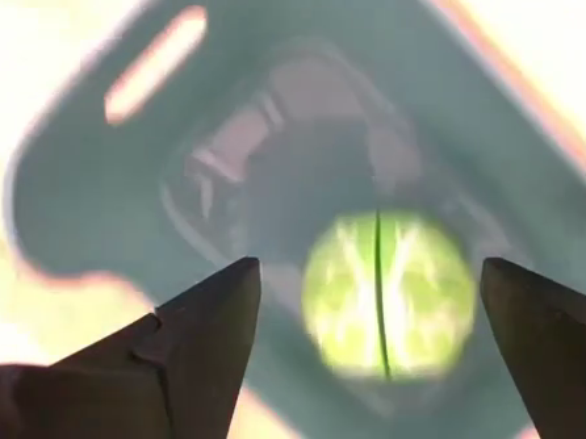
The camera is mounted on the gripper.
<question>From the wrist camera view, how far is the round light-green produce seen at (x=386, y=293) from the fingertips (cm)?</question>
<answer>0.6 cm</answer>
